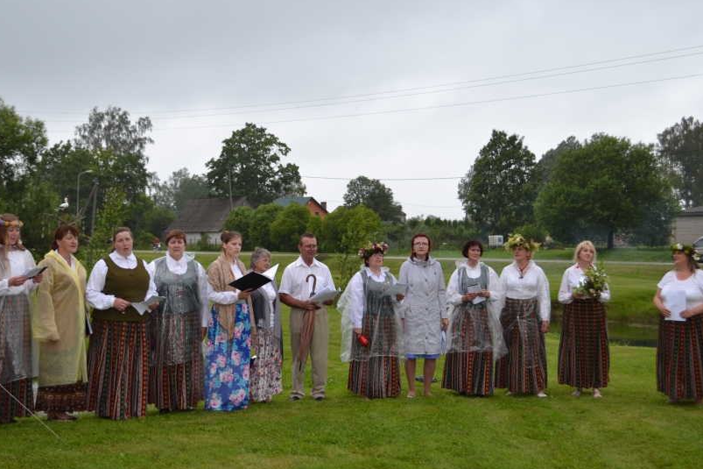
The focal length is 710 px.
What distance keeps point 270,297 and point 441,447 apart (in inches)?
101

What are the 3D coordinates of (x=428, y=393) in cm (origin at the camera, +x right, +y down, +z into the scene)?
(92, 189, 863)

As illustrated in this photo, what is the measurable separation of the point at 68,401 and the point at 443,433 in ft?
12.1

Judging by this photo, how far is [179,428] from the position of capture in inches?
266

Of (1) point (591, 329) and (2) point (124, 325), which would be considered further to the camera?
(1) point (591, 329)

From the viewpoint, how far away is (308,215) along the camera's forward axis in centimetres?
3992

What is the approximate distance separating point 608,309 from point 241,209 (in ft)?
88.9

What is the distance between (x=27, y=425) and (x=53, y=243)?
1.81m

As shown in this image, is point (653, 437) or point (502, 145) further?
point (502, 145)

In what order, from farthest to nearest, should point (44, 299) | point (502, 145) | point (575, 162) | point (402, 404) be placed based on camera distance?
1. point (502, 145)
2. point (575, 162)
3. point (402, 404)
4. point (44, 299)

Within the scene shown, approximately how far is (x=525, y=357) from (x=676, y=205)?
137 feet

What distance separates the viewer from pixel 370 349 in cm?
836

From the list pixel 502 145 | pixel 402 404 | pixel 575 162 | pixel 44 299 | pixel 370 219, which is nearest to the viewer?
pixel 44 299

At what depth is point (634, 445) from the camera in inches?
266

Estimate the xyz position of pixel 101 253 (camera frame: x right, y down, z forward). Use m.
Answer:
(-6.29, 0.49, 17.67)

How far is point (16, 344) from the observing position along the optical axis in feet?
22.1

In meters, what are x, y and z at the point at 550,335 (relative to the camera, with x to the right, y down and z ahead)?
(4.51, 2.29, 16.55)

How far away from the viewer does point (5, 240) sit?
22.1ft

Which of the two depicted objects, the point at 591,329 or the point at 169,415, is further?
the point at 591,329

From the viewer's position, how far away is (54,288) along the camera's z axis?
6881mm

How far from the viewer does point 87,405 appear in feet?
23.2

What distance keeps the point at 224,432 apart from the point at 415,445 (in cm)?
177

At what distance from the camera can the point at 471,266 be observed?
8.68m
